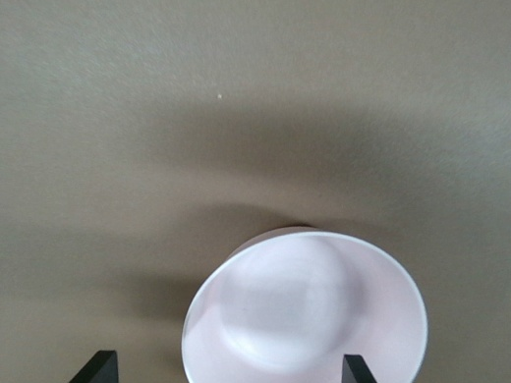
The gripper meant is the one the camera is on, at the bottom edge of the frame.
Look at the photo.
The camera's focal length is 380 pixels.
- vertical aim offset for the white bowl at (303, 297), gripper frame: 0.8 in up.
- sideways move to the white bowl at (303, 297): 1.5 in to the right.
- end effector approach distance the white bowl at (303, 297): 2.3 in.
